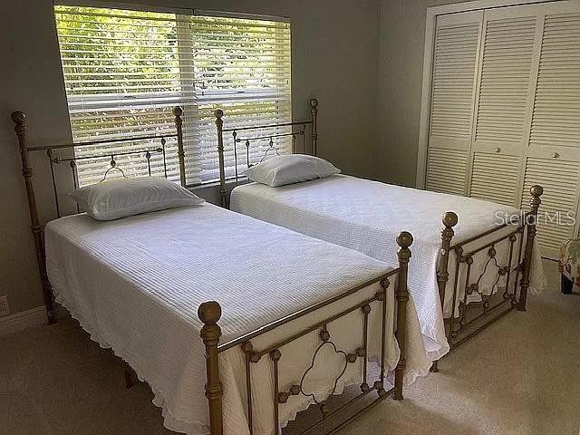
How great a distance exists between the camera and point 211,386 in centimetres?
141

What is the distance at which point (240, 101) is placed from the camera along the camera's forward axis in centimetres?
353

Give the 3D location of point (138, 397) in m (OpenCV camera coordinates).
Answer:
(-0.70, 0.83, 2.22)

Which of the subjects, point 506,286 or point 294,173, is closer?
point 506,286

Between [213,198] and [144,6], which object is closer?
[144,6]

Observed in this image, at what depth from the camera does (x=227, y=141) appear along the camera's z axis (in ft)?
11.6

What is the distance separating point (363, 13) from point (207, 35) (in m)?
1.60

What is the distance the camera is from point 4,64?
2484 mm

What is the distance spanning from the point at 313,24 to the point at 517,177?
2.00 metres

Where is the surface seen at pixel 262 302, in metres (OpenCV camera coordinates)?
(-0.10, 0.29, 1.68)

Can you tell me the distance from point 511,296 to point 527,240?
0.35 metres

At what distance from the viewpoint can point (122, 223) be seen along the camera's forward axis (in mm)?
2586

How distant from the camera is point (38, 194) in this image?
2736mm

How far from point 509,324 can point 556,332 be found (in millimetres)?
240

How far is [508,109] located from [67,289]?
10.8 ft

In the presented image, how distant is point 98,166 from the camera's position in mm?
2949

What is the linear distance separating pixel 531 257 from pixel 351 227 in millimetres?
1109

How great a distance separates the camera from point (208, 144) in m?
3.43

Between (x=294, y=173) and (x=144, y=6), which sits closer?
(x=144, y=6)

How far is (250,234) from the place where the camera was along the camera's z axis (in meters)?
2.42

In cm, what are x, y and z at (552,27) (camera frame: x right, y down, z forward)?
(182, -132, 335)

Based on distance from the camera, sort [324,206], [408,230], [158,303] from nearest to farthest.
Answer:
[158,303], [408,230], [324,206]

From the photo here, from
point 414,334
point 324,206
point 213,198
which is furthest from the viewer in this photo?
point 213,198
